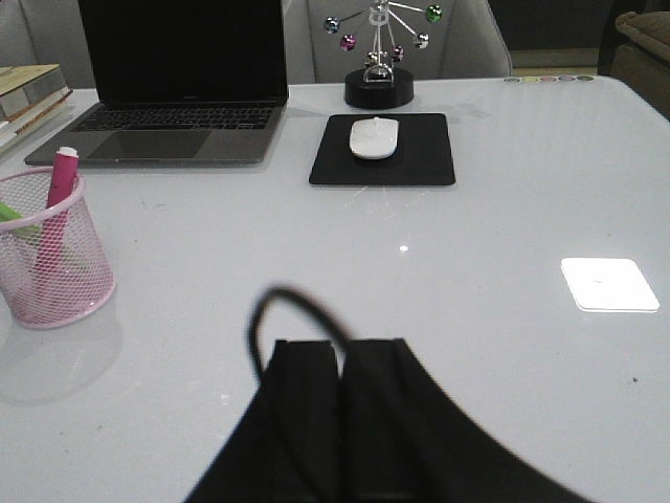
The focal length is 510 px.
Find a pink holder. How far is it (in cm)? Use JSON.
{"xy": [57, 278], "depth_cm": 39.3}
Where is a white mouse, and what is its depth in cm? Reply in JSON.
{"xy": [373, 138], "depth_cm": 62.5}
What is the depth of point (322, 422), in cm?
8.6
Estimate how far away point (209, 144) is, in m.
0.66
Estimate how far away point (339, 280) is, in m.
0.44
